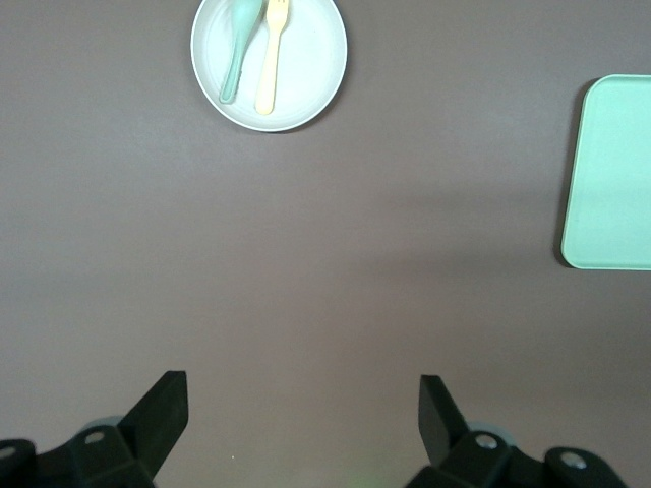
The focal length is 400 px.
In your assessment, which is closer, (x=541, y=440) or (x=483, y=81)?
(x=483, y=81)

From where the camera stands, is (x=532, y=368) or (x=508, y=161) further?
(x=532, y=368)

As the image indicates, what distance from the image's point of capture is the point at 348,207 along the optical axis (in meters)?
0.562

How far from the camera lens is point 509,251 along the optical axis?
1.885 feet

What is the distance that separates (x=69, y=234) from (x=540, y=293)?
701 millimetres

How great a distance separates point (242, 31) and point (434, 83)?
10.23 inches

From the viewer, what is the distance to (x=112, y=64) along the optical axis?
0.523 m

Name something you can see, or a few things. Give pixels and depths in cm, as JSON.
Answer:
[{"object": "plate", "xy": [310, 61], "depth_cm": 52.0}]

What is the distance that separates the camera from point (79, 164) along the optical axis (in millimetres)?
549

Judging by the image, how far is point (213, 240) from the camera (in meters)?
0.571

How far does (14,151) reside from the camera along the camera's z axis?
0.545 meters

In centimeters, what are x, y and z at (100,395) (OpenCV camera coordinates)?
(-36.4, 23.5, 62.3)

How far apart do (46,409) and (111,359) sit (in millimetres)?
144

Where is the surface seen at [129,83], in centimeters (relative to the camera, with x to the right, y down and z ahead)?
(-26.9, -22.2, 52.8)

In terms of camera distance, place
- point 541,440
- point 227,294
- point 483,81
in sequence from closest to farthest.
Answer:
point 483,81, point 227,294, point 541,440

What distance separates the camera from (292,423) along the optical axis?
0.632 m

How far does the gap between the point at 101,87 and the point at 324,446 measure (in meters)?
0.630

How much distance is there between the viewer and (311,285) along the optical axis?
0.585 m
